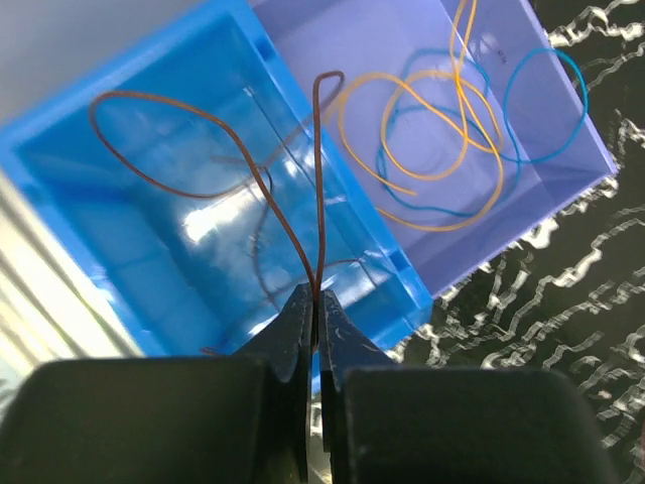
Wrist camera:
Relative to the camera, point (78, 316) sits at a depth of 31.1 cm.
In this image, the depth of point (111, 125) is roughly 23.5 cm.
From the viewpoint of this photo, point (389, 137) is 32.5 cm away.
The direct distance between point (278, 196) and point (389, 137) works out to 10.3 cm.
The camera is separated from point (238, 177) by 31.5 cm.
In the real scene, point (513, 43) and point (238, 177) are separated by 22.8 cm, point to point.
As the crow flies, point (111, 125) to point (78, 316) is 16.4 cm.
